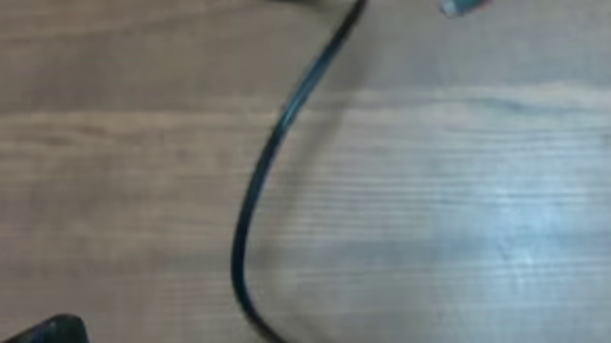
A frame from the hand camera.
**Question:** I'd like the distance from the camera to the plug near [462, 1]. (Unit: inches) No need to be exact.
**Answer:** 13

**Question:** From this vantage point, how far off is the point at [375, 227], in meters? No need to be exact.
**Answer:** 0.32

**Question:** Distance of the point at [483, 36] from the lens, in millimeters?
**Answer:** 328

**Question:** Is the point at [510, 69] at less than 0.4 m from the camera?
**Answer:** yes

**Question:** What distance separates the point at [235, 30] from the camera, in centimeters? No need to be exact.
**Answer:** 35

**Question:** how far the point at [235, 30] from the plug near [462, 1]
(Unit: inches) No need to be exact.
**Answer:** 5

